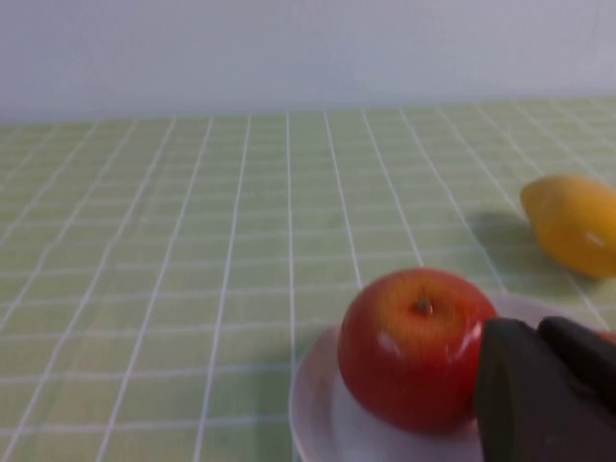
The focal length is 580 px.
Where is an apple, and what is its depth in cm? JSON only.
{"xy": [411, 329], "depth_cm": 25.5}
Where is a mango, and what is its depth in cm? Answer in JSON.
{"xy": [570, 209], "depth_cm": 38.6}
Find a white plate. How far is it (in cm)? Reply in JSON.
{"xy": [332, 430], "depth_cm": 29.5}
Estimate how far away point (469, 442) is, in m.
0.28
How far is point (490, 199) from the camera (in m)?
0.52
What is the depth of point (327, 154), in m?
0.63
